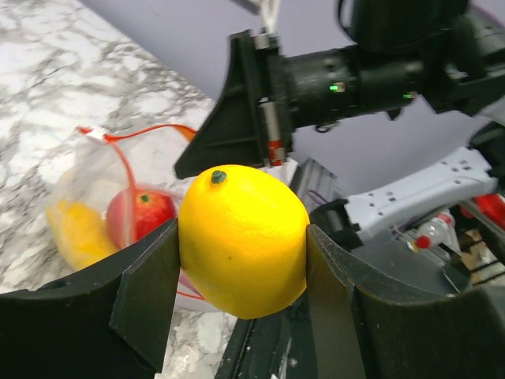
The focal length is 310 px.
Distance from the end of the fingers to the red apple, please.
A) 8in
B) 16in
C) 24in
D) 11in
A

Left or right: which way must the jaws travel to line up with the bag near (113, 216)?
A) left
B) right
A

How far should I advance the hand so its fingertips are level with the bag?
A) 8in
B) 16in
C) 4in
C

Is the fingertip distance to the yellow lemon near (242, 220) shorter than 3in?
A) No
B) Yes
B

